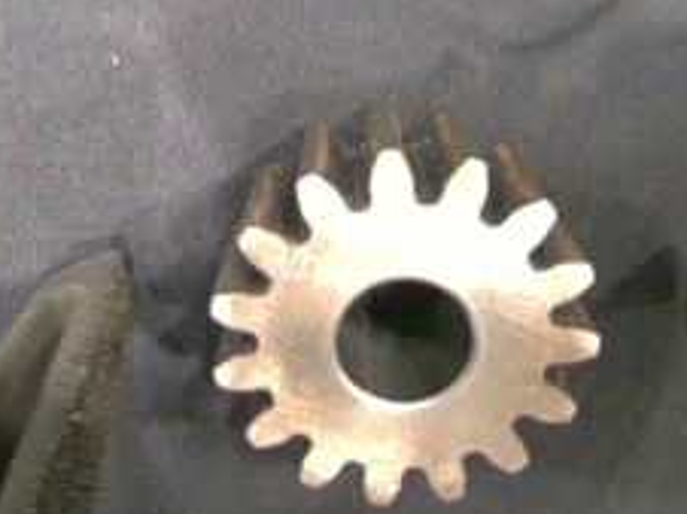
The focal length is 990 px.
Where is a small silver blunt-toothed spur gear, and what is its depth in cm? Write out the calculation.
Pixel: (387, 381)
Edge pixels: (236, 247), (558, 368)
Span in the image = √((558 - 236)² + (368 - 247)²) = 344 px
True span ≈ 3.6 cm
Depth = focal length · true span / span in the image = 990 · 3.6 / 344 = 10.4 cm
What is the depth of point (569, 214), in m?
0.123
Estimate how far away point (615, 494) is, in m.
0.141
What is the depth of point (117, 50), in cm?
11.5
